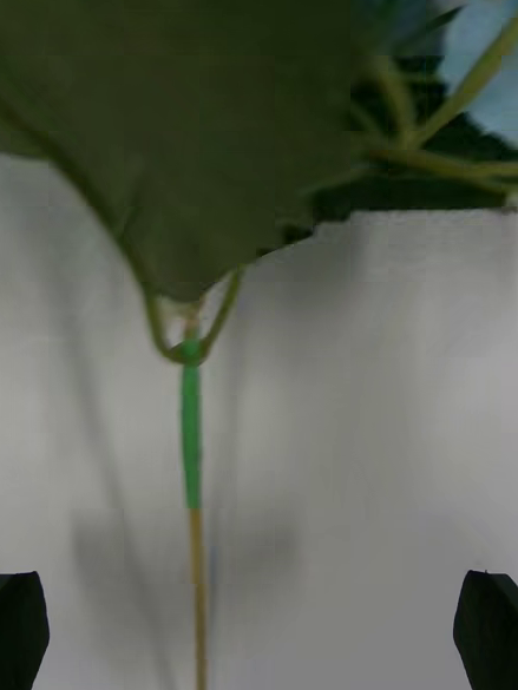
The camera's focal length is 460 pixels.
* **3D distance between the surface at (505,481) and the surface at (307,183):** 11.7 cm
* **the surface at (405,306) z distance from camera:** 13.0 cm
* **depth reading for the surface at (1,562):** 12.4 cm
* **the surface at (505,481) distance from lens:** 15.3 cm
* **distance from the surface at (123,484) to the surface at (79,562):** 2.7 cm
